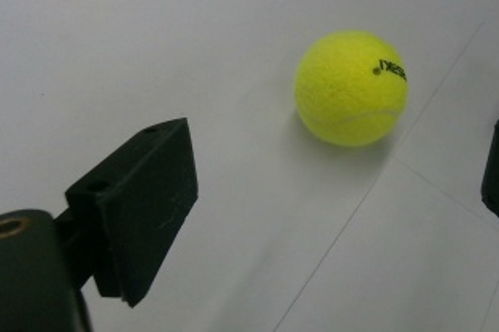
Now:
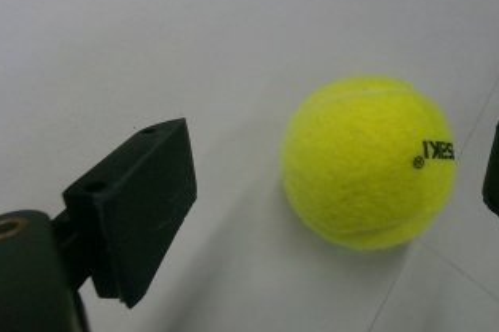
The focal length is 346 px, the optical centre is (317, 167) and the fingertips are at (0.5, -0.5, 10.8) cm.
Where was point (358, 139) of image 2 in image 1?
[339, 58]
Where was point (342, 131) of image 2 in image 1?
[330, 54]
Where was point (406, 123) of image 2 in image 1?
[369, 48]
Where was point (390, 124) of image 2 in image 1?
[359, 49]
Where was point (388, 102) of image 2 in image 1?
[358, 38]
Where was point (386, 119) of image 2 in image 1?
[357, 47]
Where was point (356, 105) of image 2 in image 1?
[339, 41]
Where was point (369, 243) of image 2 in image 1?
[351, 132]
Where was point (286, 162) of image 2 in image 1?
[297, 83]
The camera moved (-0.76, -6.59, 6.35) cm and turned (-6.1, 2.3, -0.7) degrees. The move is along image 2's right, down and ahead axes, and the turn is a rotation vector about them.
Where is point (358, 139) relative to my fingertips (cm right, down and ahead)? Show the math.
In image 1: (339, 58)
Lens distortion: small
Without the rotation = (339, 58) rotated by (6.1, -2.3, 0.7) degrees = (327, 16)
Disparity in y = 16 - 139 = -123 px
Pixels from centre = 16 - 167 = -151 px
Depth = (focal length * move down - pixels from centre * move ahead) / disparity = (346 * (-6.59) - (-151) * 6.35) / (-123) = (-2280.14 - (-958.85)) / (-123) = -1321.29 / (-123) = 10.7 cm
Right of the camera = (x - centre x) * depth / focal length = (358 - 317) * 10.7 / 346 = 1.3 cm
Down from the camera = (y - centre y) * depth / focal length = (139 - 167) * 10.7 / 346 = -0.9 cm
Offset = (right, down, depth) - fingertips = (1.3, -0.9, 10.7) - (0.5, -0.5, 10.8) = (0.8, -0.4, -0.1) cm
Between the fingers? yes
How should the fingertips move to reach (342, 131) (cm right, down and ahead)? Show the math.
In image 1: (330, 54)
Lens distortion: small
Without the rotation = (330, 54) rotated by (6.1, -2.3, 0.7) degrees = (318, 12)
Disparity in y = 12 - 131 = -119 px
Pixels from centre = 12 - 167 = -155 px
Depth = (focal length * move down - pixels from centre * move ahead) / disparity = (346 * (-6.59) - (-155) * 6.35) / (-119) = (-2280.14 - (-984.25)) / (-119) = -1295.89 / (-119) = 10.9 cm
Right of the camera = (x - centre x) * depth / focal length = (342 - 317) * 10.9 / 346 = 0.8 cm
Down from the camera = (y - centre y) * depth / focal length = (131 - 167) * 10.9 / 346 = -1.1 cm
Offset = (right, down, depth) - fingertips = (0.8, -1.1, 10.9) - (0.5, -0.5, 10.8) = (0.3, -0.6, 0.1) cm
Between the fingers? yes
